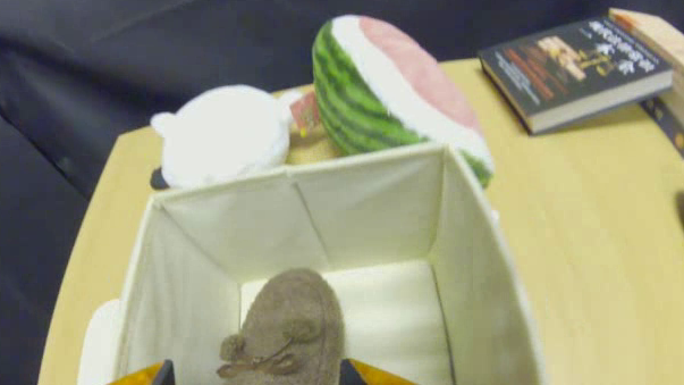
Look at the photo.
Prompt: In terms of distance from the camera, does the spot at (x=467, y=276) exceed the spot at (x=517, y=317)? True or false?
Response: True.

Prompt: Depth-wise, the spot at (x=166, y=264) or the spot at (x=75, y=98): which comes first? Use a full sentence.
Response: Of the spot at (x=166, y=264) and the spot at (x=75, y=98), the shallower in depth is the spot at (x=166, y=264).

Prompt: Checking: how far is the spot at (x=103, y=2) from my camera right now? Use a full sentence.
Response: Looking through the camera, the spot at (x=103, y=2) is about 43.6 cm away.

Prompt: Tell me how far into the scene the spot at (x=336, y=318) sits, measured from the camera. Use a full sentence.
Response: Looking through the camera, the spot at (x=336, y=318) is about 27.3 cm away.

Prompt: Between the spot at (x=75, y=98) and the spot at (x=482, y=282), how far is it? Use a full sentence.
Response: The Euclidean distance from the spot at (x=482, y=282) to the spot at (x=75, y=98) measures 74.5 cm.

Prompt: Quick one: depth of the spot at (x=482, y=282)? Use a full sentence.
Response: The camera's distance to the spot at (x=482, y=282) comes out to 19.0 cm.

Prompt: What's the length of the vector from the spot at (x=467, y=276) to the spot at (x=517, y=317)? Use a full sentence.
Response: The 3D distance between the spot at (x=467, y=276) and the spot at (x=517, y=317) comes to 7.6 cm.

